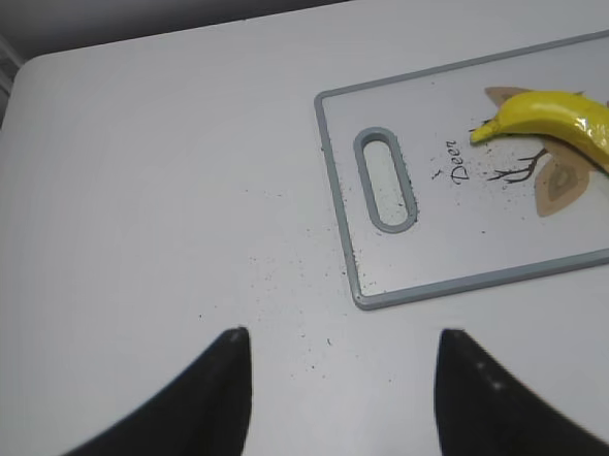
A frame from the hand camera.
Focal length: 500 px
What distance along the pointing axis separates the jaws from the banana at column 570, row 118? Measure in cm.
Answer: I'd say 31.6 cm.
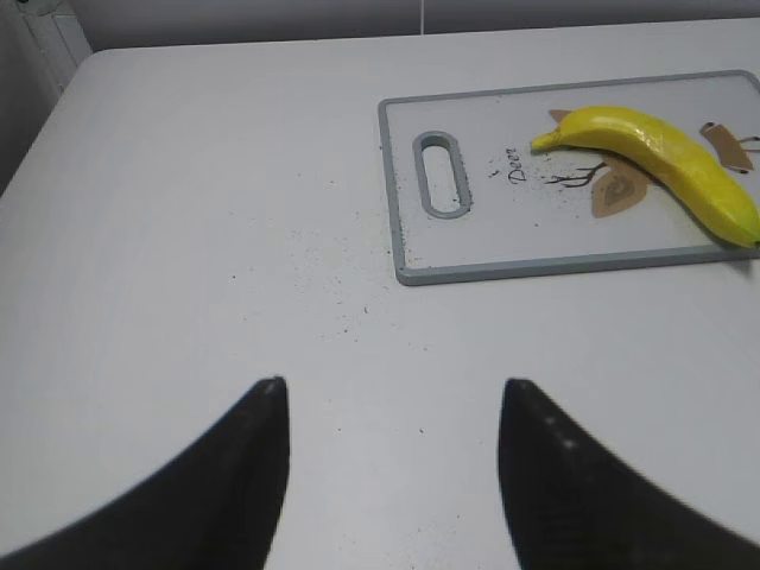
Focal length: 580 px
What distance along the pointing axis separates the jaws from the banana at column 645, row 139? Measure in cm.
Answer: I'd say 37.5 cm.
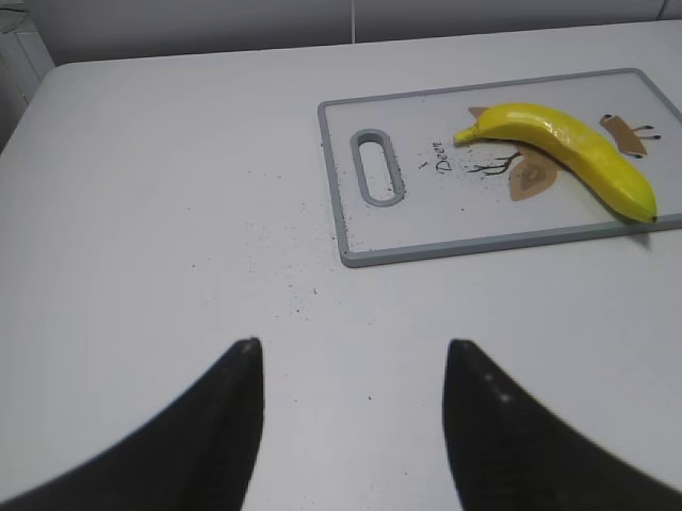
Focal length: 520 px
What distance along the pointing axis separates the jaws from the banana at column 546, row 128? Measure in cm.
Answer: I'd say 38.9 cm.
